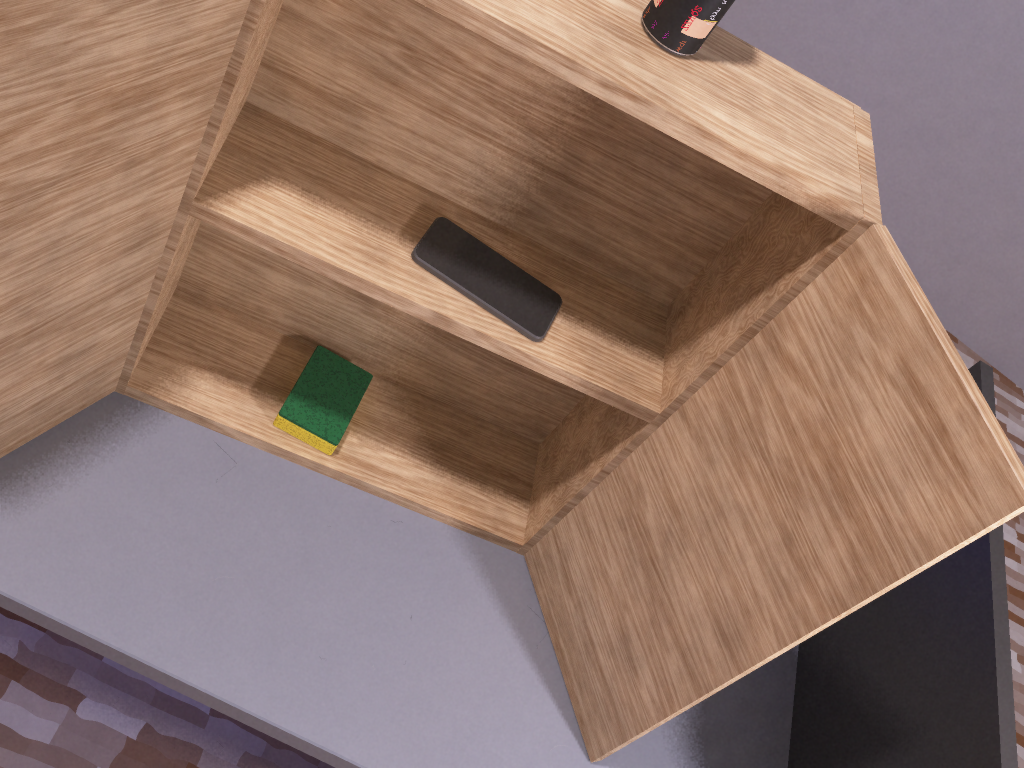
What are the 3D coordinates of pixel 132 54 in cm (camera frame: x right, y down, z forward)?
(-25.2, -21.9, 73.0)

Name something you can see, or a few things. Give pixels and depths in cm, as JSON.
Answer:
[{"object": "phone", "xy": [487, 278], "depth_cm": 104.9}]

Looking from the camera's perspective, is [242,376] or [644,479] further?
[242,376]

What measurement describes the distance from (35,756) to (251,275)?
1007 millimetres

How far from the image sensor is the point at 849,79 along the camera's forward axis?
337.5 cm

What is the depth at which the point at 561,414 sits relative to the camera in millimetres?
1324

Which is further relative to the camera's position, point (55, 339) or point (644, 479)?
point (644, 479)

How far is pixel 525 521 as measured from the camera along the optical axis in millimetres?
1298

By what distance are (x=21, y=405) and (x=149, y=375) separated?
178mm

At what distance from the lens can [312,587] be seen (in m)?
1.146

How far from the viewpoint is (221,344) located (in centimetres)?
124.1

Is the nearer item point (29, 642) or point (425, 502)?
point (425, 502)

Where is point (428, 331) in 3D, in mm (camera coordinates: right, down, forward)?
(-95, -60, 1249)

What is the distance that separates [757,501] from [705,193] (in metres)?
0.299

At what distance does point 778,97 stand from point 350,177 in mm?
405

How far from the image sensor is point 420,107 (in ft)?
3.352

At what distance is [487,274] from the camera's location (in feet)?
3.452

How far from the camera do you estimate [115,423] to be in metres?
1.147
